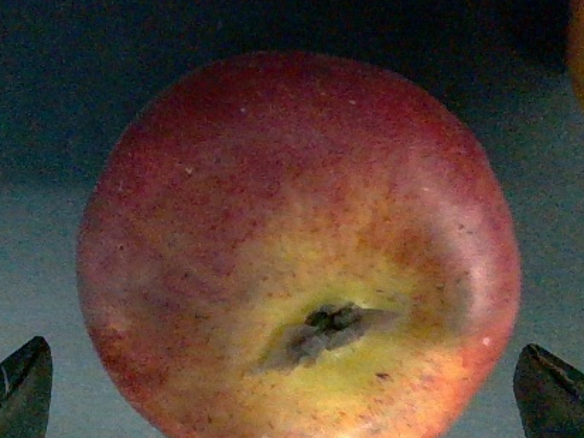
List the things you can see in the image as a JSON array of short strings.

["red and yellow apple", "two black gripper fingertips", "orange-brown object at the edge"]

What's the as-the-crow-flies distance from the apple near (300, 266) to the spot at pixel (371, 40) (centimetres)?

8cm

Which has the larger distance to the camera, the spot at pixel (342, 341) or the spot at pixel (371, 40)?

Probably the spot at pixel (371, 40).

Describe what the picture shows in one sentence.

A red and yellow apple is seen close up against a dark grey-blue background, with black gripper fingertips at the lower left and right and part of an orange-brown object at the top right.

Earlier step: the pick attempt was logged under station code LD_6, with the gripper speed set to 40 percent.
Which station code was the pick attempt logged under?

Station code LD_6

If you stretched a string from the spot at pixel (549, 208) straight to the spot at pixel (583, 44), how long would it be (centimetres)?

Estimated: 5cm.

At what distance from the camera does the apple near (300, 266) appear (centimetres)?

Its depth is about 8cm.

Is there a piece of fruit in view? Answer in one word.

Yes

